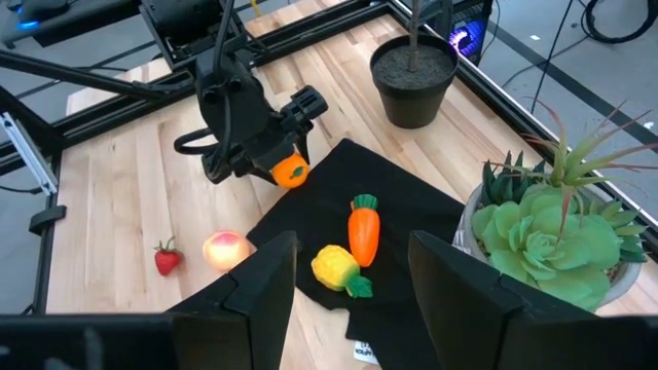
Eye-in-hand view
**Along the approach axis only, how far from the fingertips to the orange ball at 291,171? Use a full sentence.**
The along-axis distance from the fingertips to the orange ball at 291,171 works out to 33.2 centimeters.

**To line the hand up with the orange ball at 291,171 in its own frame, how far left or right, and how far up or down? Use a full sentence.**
The in-plane displacement from the gripper axis to the orange ball at 291,171 amounts to 5.8 centimeters left and 8.0 centimeters down.

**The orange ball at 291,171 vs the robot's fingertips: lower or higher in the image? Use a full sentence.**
The orange ball at 291,171 is higher in the image.

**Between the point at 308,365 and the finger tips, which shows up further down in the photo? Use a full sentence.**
The point at 308,365 is further down in the photo.

